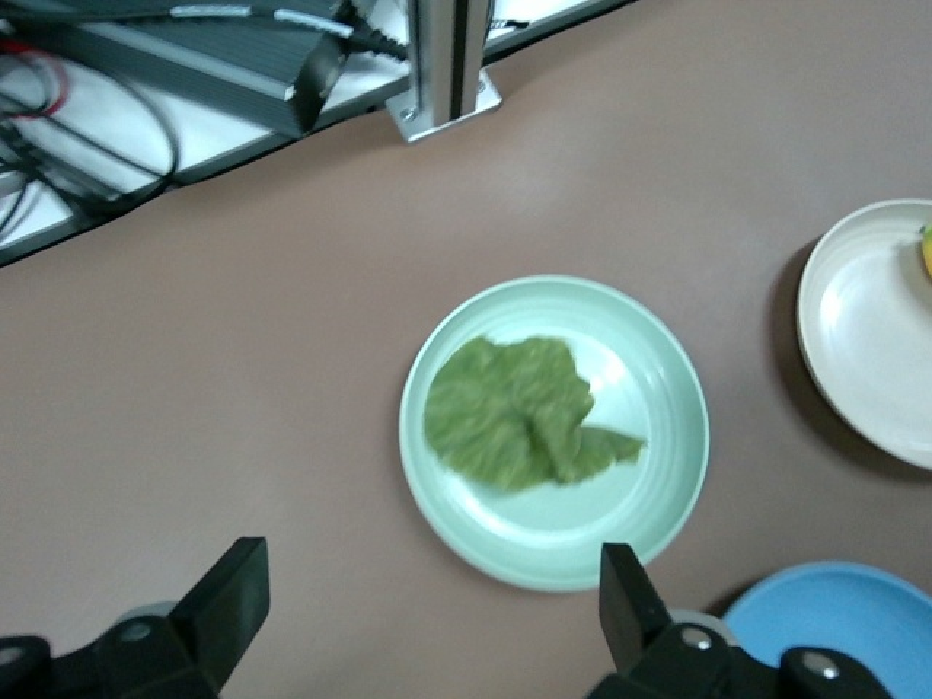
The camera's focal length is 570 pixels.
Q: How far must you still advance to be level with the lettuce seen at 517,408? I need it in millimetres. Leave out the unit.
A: 200
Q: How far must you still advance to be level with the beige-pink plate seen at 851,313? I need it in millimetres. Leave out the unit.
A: 252
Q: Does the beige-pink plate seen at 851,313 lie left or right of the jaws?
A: right
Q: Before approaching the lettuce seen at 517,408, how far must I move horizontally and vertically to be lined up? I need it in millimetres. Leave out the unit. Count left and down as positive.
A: (-40, -11)
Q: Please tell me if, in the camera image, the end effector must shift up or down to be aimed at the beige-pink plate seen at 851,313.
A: up
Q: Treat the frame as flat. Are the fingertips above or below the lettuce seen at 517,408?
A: below
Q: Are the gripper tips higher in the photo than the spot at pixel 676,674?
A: yes
